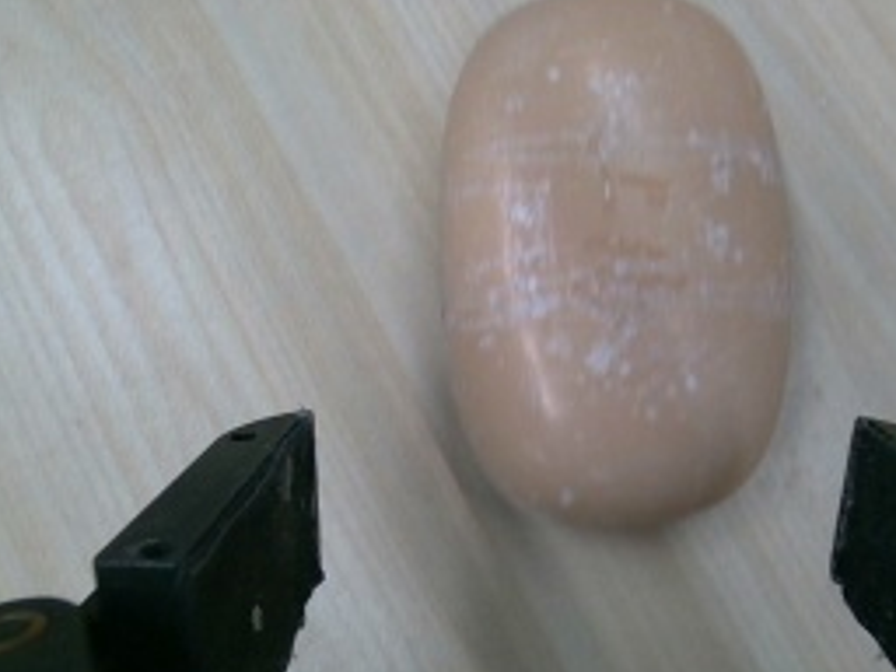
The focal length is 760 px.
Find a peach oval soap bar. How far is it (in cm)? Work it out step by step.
Position in the image: (614, 218)
Endpoints: (446, 259), (785, 259)
Size in pixels = 785 - 446 = 339 px
True size ≈ 5.6 cm
Distance from the camera = focal length * true size / size in pixels = 760 * 5.6 / 339 = 12.6 cm
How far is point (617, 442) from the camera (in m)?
0.118
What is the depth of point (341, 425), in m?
0.141
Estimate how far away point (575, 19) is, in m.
0.126
